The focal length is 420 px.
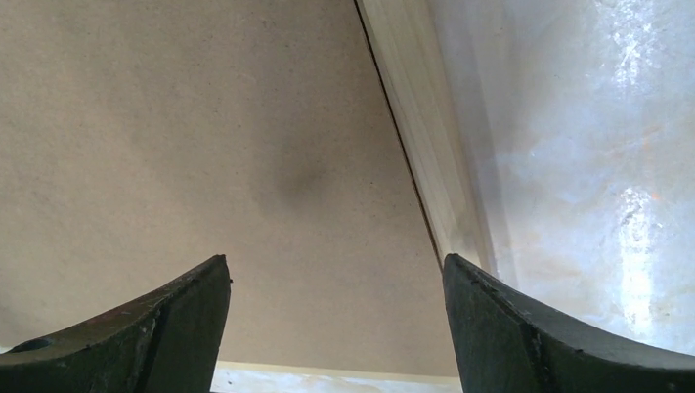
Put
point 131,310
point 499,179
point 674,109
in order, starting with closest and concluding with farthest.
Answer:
point 131,310
point 674,109
point 499,179

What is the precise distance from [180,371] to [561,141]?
13.0 cm

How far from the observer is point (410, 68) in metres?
0.132

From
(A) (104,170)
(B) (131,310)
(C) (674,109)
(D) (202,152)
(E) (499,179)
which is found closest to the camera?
(B) (131,310)

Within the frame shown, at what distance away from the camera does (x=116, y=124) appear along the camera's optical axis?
0.175 meters

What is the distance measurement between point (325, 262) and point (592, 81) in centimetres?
13.1

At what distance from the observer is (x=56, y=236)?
0.778ft

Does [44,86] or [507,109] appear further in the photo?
[44,86]

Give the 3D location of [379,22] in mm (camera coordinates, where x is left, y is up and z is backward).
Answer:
(-10, 51, -125)

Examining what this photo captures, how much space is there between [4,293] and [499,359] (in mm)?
357

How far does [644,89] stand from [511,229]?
65mm

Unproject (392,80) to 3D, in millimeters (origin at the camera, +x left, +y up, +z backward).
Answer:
(-14, 37, -134)

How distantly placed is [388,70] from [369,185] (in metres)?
0.046

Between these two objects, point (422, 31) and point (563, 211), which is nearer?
point (422, 31)

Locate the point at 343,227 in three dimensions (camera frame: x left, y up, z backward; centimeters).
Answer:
(0.2, -1.3, -18.1)

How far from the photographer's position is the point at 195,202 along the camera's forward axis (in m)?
0.190

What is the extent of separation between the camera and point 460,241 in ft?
0.543

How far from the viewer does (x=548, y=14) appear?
0.377 ft

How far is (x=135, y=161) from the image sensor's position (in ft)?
0.604

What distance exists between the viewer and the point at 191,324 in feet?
0.353

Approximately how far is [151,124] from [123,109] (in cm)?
1.2

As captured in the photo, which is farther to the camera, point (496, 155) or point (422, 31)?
point (496, 155)

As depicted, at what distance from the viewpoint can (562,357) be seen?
2.68 inches
